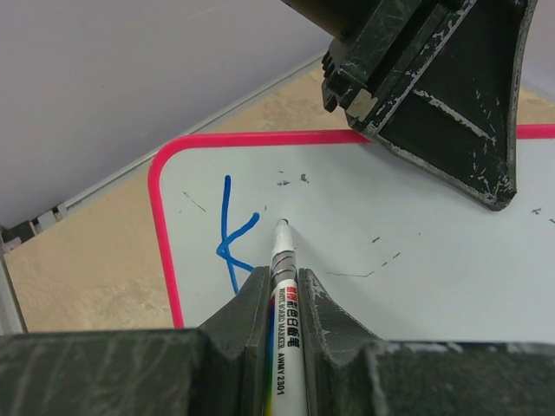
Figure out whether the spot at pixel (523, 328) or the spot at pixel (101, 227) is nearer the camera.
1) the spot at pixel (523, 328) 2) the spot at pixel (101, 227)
1)
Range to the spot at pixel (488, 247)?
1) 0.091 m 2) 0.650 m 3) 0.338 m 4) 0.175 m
4)
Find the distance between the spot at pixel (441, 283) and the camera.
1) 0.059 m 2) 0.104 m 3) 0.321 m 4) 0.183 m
4)
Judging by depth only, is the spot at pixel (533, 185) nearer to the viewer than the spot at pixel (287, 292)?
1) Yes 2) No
2)
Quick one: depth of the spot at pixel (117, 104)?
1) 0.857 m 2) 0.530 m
2)
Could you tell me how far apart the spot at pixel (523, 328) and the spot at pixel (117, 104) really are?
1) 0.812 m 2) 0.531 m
2)
